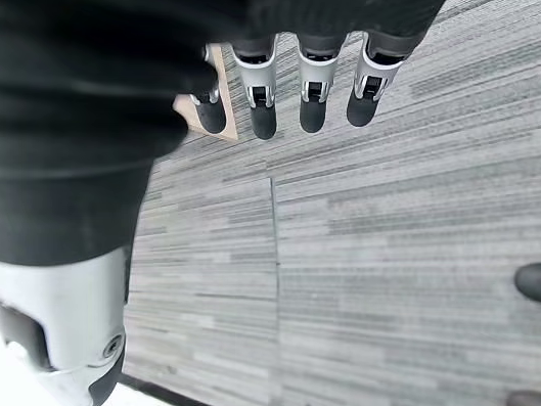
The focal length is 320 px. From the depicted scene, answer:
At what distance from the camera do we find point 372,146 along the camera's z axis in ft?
2.184

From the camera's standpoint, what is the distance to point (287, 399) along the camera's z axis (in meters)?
0.777

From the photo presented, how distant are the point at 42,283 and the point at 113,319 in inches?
0.99

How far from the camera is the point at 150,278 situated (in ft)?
3.652

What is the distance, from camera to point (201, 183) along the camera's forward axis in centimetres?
96.7

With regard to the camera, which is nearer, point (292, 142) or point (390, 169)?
point (390, 169)

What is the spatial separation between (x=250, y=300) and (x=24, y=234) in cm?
83.6

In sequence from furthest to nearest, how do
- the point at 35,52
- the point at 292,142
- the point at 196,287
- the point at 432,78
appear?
1. the point at 196,287
2. the point at 292,142
3. the point at 432,78
4. the point at 35,52

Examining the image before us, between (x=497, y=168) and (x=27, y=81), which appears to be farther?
(x=497, y=168)

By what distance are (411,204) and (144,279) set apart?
92.1cm

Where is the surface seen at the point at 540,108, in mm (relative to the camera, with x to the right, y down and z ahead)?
(414, -145, 519)

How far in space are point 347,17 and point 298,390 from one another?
0.838m

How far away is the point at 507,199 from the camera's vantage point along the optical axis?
1.788 feet

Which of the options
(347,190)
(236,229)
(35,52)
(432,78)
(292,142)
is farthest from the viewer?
(236,229)

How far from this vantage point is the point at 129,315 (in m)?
1.188

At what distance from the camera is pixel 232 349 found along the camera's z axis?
0.881 metres

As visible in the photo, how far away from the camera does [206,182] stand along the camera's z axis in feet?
3.132

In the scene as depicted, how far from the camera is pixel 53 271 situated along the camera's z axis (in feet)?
0.198

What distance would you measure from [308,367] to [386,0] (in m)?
0.800

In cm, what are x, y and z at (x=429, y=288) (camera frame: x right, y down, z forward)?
(28.9, 15.7, 61.0)

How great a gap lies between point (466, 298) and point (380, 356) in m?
0.201

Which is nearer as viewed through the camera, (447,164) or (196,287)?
(447,164)

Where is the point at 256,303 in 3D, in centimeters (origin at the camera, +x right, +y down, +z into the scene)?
(-3.8, 26.1, 83.8)
